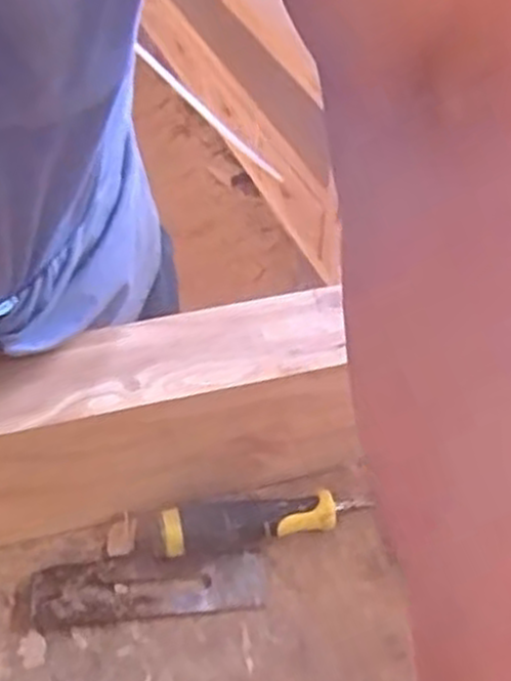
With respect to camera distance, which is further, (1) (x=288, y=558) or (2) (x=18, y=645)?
(1) (x=288, y=558)

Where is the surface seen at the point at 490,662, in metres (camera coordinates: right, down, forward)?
(0.062, 0.085, 0.214)

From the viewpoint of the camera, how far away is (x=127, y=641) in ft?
1.71

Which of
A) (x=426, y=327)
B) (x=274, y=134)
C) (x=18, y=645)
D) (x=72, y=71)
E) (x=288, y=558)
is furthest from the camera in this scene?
(x=274, y=134)

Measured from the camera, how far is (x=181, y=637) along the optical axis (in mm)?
527

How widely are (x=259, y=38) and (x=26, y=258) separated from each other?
1598 millimetres

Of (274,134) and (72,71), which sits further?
(274,134)

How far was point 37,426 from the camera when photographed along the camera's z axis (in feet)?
1.66

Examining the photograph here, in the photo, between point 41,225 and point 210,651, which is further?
point 210,651

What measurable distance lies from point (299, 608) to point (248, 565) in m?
0.04

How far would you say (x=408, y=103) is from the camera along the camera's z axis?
0.707ft

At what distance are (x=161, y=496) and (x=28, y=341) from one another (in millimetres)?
150

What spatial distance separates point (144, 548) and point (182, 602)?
0.163ft

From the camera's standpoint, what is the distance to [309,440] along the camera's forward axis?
1.931ft

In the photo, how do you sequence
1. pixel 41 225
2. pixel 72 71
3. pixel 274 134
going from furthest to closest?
pixel 274 134 → pixel 41 225 → pixel 72 71

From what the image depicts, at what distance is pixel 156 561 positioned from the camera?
1.844 ft

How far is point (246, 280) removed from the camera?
6.555 feet

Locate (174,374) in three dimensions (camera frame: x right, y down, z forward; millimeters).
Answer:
(-54, 23, 540)

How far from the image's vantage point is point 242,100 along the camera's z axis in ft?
6.67

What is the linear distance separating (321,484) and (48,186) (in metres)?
0.35

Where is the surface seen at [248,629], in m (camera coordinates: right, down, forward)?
(-0.005, 0.190, 0.530)

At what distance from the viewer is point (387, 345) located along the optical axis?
0.775 feet

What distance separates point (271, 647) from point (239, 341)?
203mm
